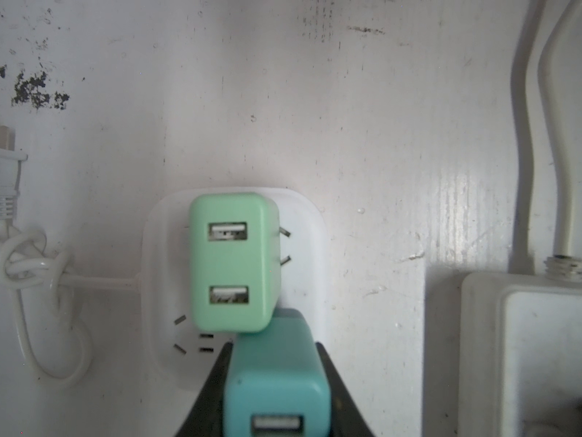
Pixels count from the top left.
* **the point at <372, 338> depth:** 147 millimeters
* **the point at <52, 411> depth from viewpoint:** 159 millimeters
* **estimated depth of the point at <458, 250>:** 145 millimeters
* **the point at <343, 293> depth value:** 148 millimeters
